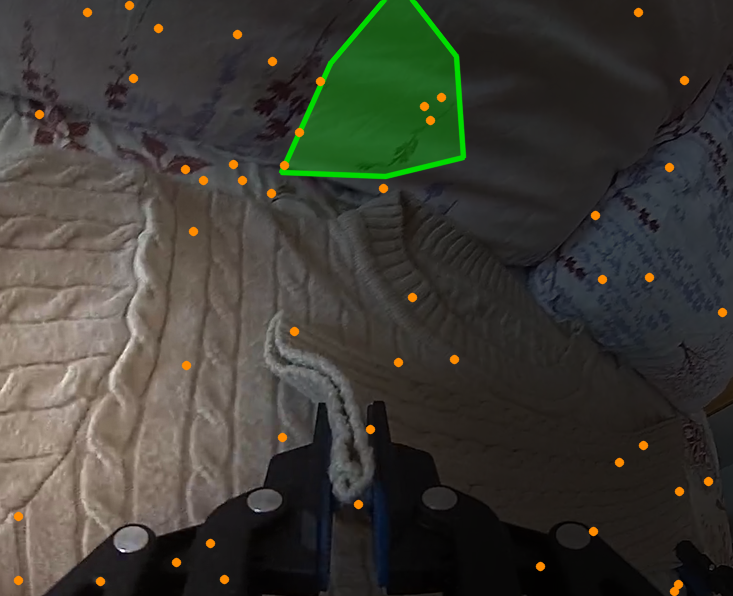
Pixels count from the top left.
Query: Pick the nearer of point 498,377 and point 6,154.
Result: point 6,154
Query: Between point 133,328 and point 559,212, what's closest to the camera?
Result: point 133,328
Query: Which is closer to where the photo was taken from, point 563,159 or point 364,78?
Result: point 364,78
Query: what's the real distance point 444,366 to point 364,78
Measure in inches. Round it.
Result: 5
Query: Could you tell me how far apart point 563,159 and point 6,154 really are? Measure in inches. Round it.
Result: 10
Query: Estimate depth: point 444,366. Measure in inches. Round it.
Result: 8
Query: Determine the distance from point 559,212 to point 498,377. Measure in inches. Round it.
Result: 4
